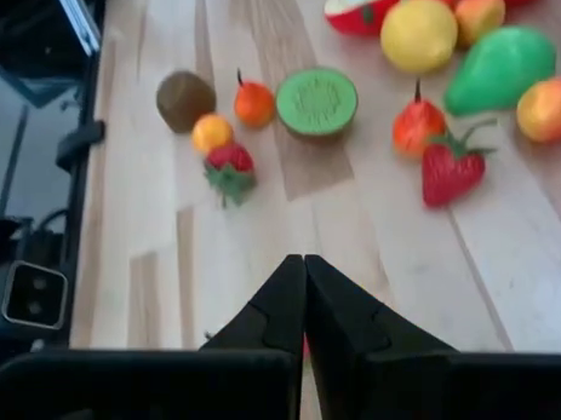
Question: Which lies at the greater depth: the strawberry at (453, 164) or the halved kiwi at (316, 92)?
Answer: The halved kiwi.

